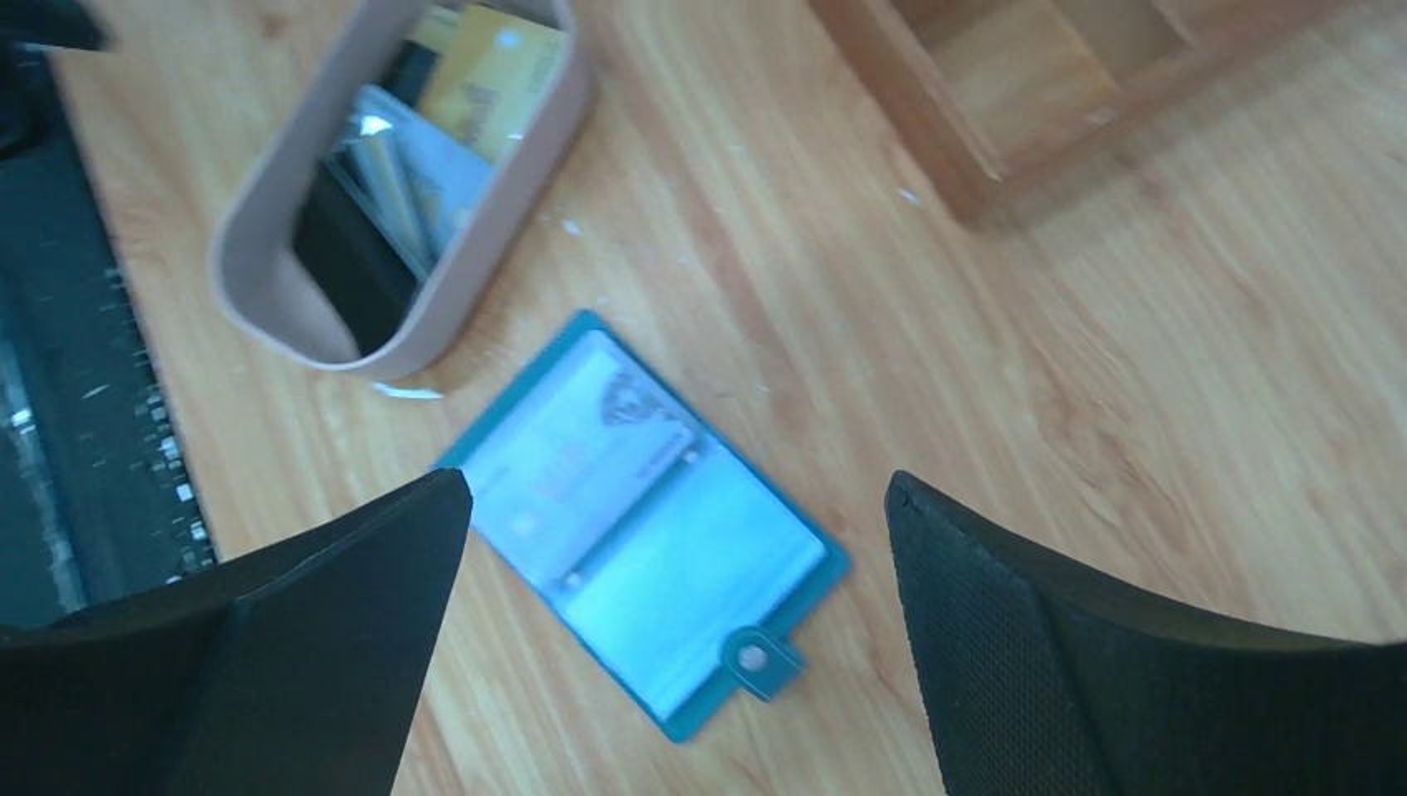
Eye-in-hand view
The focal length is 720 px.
the card holder at column 661, row 546 long side (centimeters) ... 16.8
the card holder at column 661, row 546 width, estimated (centimeters) ... 10.0
the card holder at column 661, row 546 distance from viewpoint (centimeters) ... 29.3
